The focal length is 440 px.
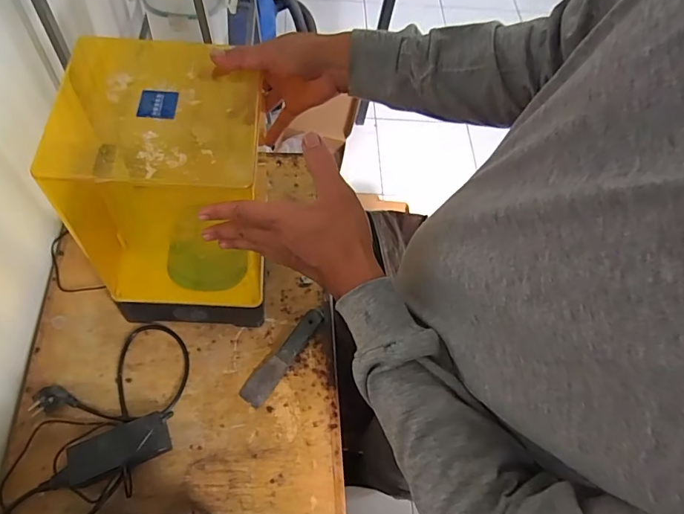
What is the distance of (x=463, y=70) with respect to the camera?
1.546ft

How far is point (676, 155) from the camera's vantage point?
0.223 metres

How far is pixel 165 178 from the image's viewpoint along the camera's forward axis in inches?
16.36

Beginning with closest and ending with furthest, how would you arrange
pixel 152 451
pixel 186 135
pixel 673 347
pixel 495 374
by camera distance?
pixel 673 347 < pixel 495 374 < pixel 186 135 < pixel 152 451

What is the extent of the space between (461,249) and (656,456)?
0.184 meters

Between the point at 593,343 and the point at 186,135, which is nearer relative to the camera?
the point at 593,343

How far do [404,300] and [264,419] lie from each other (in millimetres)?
362

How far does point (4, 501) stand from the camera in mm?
541

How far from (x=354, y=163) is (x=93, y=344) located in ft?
4.094

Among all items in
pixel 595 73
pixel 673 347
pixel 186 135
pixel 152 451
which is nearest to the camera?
pixel 673 347

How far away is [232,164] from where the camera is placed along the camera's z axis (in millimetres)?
431

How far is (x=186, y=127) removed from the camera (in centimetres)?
44.7

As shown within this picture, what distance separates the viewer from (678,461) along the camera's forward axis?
7.83 inches

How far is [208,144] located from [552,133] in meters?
0.303

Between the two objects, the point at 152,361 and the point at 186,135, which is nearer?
the point at 186,135

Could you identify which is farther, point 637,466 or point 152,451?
point 152,451

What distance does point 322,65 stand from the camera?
50.6 centimetres

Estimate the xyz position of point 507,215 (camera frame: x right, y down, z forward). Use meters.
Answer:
(0.108, -0.027, 0.313)

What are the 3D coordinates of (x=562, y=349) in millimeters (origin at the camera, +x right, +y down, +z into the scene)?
(116, 50, 252)

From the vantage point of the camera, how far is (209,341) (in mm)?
705

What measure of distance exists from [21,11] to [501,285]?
0.766 m

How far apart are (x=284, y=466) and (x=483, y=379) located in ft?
1.409

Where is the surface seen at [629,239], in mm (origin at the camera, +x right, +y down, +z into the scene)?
(133, -8, 228)
